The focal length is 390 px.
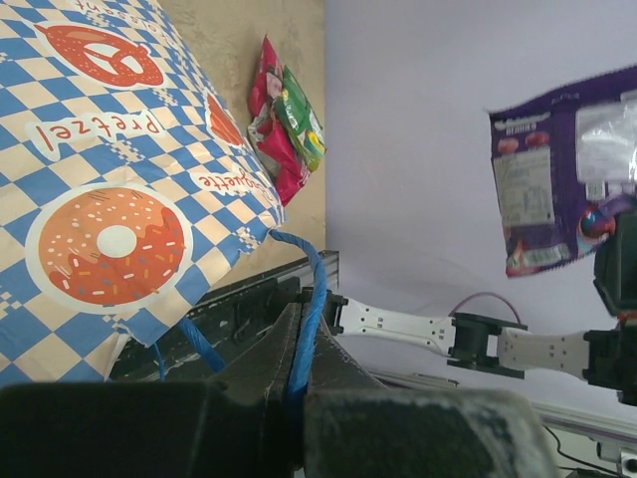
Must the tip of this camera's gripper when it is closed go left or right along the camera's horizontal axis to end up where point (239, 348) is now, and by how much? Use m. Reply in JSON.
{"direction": "left", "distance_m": 0.133}

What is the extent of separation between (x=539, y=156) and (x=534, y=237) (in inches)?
2.78

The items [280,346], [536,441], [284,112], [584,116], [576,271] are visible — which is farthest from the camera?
[576,271]

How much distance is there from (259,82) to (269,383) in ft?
1.988

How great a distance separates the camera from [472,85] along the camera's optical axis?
0.777 m

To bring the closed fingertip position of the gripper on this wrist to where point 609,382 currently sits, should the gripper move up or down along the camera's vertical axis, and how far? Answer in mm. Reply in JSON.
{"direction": "down", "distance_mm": 131}

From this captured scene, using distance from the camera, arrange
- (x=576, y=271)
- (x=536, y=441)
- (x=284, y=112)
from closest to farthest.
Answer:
(x=536, y=441) < (x=284, y=112) < (x=576, y=271)

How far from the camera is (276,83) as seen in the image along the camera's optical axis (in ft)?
1.981

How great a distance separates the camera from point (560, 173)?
0.314 m

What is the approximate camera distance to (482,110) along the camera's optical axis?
774 mm

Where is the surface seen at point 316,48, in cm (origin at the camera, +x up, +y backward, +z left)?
(41.8, -82.9, 1.6)

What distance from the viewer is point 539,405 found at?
2.540 ft

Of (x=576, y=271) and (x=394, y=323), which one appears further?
(x=576, y=271)

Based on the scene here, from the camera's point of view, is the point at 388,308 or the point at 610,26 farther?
the point at 388,308

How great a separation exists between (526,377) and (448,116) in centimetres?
56.6

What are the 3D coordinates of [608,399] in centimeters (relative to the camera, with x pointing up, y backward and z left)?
(-29.9, -72.6, -54.1)

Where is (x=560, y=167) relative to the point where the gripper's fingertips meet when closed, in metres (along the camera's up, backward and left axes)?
(0.086, -0.165, -0.202)

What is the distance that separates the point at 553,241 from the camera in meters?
0.333

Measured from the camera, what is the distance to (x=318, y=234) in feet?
2.959

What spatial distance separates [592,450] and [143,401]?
934mm

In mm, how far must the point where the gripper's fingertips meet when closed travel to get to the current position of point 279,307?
578

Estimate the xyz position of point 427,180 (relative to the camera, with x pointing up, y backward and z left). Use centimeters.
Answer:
(13.4, -84.5, -22.7)

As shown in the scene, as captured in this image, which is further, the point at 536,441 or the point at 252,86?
the point at 252,86

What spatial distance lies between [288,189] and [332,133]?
313mm

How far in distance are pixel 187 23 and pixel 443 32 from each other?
52.7 centimetres

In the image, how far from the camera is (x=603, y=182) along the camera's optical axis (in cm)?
29.9

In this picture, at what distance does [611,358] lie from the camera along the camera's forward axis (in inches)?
16.71
